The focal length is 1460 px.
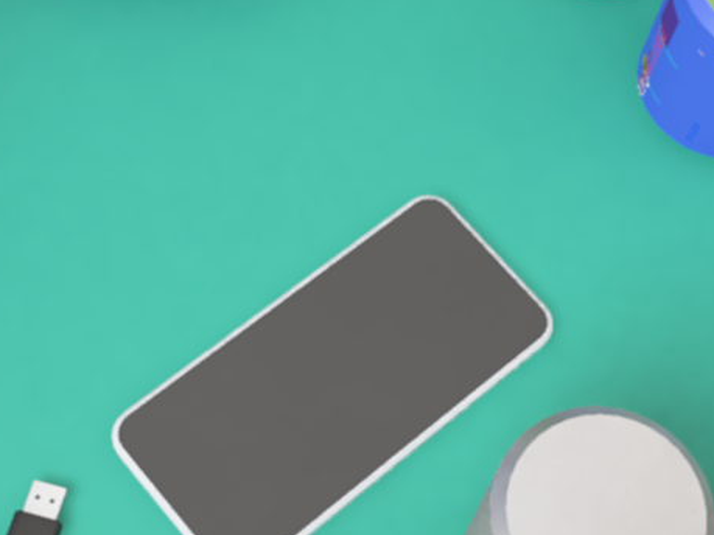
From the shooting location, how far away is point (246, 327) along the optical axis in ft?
1.807

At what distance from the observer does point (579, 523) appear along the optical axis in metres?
0.410

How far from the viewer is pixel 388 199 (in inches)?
23.04

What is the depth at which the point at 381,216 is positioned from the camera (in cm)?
58.2

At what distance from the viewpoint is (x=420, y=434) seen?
0.537m

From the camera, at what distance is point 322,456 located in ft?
1.745

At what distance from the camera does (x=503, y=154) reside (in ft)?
1.957
